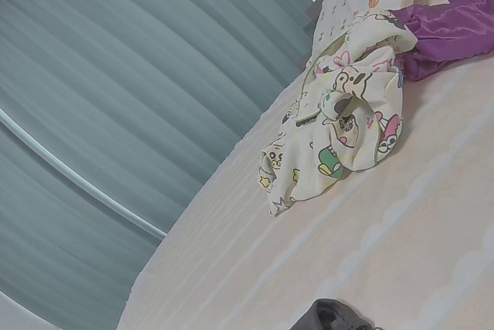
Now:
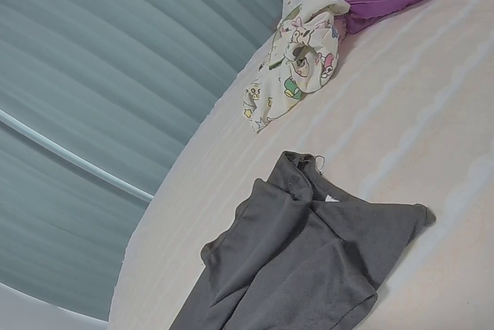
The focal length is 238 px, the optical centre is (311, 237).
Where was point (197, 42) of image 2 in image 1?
[222, 76]
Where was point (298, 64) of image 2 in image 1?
[342, 126]
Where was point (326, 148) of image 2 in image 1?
[397, 319]
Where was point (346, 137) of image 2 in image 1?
[442, 311]
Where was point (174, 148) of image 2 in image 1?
[190, 185]
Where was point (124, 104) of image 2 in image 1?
[141, 135]
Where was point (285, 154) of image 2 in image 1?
[317, 305]
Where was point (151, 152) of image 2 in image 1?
[166, 188]
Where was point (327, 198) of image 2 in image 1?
out of view
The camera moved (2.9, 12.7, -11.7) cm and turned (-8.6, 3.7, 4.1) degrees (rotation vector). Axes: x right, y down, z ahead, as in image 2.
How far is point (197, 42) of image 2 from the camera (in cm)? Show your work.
In image 1: (222, 76)
Lens distortion: too large to triangulate
Estimated depth ≈ 111.2 cm
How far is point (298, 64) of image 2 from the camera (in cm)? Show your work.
In image 1: (342, 126)
Lens distortion: too large to triangulate
Estimated depth ≈ 33.4 cm
